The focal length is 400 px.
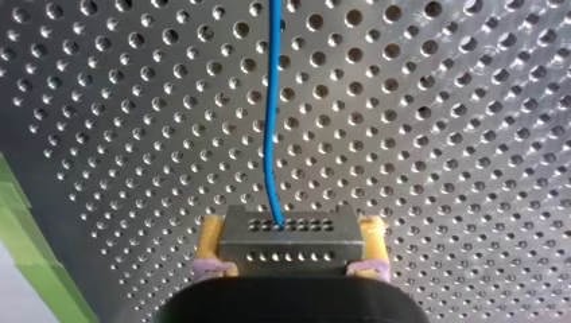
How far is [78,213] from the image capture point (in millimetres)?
315

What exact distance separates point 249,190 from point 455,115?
0.472ft

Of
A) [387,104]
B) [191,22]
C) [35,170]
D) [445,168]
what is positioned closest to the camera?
[191,22]

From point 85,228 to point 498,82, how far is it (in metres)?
0.310

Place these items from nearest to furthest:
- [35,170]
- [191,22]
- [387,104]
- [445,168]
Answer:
[191,22]
[387,104]
[445,168]
[35,170]

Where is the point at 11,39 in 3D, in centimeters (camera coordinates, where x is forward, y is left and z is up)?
(23.2, 15.8, 7.6)

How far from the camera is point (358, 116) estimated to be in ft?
0.827

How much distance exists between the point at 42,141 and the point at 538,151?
323mm

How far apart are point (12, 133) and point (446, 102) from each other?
0.280 meters

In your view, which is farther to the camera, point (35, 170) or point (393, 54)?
point (35, 170)

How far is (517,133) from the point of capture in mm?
253

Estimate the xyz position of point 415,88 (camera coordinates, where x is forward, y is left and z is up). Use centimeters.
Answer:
(23.5, -7.4, 4.9)

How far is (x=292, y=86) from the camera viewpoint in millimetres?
239

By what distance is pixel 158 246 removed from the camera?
0.333 m

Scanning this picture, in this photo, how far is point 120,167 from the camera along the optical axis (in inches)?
11.17

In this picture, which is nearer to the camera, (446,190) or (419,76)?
(419,76)

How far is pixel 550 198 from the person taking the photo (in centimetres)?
27.7

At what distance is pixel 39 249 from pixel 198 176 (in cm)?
17.0

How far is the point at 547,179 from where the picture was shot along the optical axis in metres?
0.268

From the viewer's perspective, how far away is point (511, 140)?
0.252 metres

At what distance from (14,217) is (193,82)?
201 mm

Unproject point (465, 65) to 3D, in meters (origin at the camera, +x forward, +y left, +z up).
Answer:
(0.225, -0.098, 0.059)
